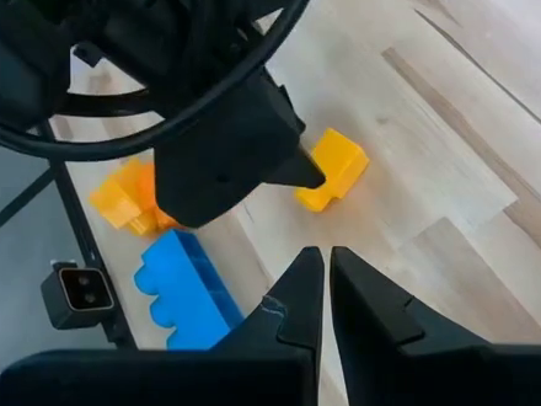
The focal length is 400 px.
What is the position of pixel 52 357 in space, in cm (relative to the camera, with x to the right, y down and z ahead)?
(-1.9, 1.4, 3.6)

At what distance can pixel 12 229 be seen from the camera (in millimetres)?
1833

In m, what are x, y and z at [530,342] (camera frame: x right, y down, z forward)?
(0.160, 0.086, 0.237)

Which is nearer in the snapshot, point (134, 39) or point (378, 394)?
point (378, 394)

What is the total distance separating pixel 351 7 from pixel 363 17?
0.02m

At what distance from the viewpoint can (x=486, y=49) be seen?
28.5 centimetres

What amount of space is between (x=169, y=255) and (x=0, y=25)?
0.792 ft

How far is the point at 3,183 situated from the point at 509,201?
2.20 m

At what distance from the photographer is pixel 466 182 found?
272 mm

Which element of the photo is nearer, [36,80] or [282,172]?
[36,80]

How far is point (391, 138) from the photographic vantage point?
30.2cm

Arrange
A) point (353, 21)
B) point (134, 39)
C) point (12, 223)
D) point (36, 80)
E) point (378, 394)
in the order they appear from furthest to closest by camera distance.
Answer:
point (12, 223), point (353, 21), point (134, 39), point (36, 80), point (378, 394)

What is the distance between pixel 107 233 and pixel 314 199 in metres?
0.22

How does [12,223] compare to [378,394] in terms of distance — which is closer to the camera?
[378,394]

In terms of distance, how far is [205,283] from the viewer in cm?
31.4

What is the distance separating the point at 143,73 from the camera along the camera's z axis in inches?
6.53

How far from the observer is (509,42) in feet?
0.92

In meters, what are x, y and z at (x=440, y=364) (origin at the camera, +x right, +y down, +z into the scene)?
(0.020, 0.019, 0.045)

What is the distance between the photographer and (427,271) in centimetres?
27.1

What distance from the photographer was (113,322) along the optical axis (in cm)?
36.9

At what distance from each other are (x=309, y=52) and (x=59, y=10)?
9.91 inches

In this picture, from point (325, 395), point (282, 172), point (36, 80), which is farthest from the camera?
point (325, 395)

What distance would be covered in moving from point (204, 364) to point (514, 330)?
0.27 meters
